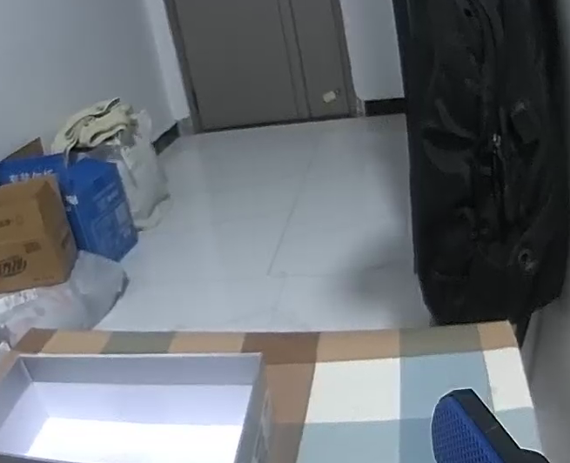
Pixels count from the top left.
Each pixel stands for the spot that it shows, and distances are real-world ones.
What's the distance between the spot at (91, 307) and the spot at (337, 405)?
I get 3.4 ft.
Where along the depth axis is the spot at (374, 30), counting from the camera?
Its depth is about 8.0 ft.
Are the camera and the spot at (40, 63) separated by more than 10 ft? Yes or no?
no
